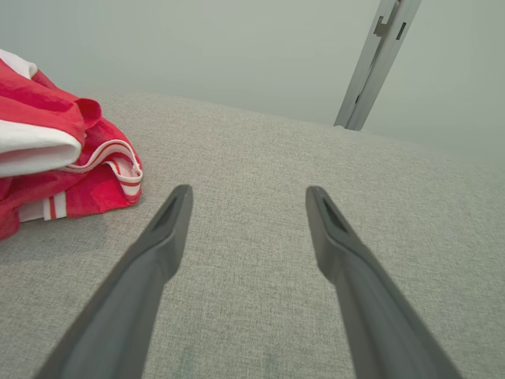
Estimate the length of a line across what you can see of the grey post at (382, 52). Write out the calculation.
Physical span ≈ 7.8 cm
Edge pixels: (363, 44), (395, 58)
Apparent span = √((395 - 363)² + (58 - 44)²) = 35 px
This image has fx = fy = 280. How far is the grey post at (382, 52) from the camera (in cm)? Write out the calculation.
Distance from the camera = focal length · physical span / apparent span = 280 · 7.8 / 35 = 62.4 cm
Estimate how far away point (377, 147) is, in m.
0.384
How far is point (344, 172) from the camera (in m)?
0.316
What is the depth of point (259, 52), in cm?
61.7
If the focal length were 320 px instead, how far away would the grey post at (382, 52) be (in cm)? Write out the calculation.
Distance from the camera = focal length · physical span / apparent span = 320 · 7.8 / 35 = 71.3 cm
